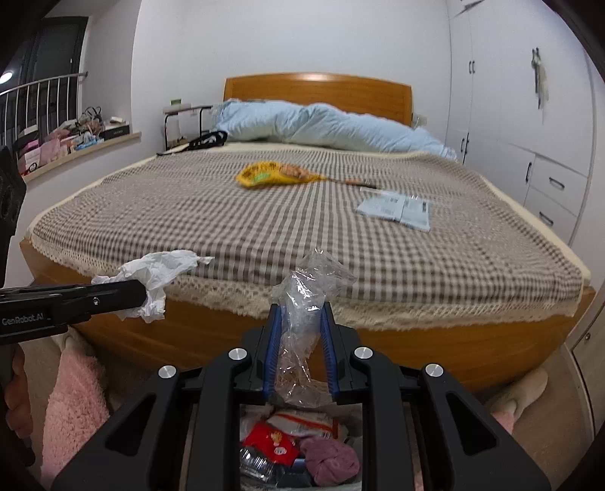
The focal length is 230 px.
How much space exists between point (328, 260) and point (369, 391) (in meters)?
0.091

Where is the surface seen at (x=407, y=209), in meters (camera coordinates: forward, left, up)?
(0.392, -0.194, 0.075)

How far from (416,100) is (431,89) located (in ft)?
0.711

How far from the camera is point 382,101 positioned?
169.4 centimetres

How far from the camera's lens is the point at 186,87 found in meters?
1.745

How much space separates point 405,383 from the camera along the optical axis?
0.065 metres

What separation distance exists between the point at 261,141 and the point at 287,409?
4.485 feet

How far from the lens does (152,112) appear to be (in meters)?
1.494

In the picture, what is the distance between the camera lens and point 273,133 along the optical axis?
1190mm

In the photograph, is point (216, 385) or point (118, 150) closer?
point (216, 385)

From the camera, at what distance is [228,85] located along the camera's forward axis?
5.751 feet

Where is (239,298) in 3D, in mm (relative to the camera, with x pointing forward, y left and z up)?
(248, 68, -54)

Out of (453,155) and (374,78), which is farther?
(374,78)

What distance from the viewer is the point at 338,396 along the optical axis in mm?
66

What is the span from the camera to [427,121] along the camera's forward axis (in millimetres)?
1765

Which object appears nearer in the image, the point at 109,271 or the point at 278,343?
the point at 278,343

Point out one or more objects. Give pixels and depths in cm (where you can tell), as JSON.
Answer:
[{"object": "lined trash bin", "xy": [299, 450], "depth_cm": 29.7}, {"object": "clear plastic wrapper", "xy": [306, 298]}]

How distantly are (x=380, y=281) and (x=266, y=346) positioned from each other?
18.9cm
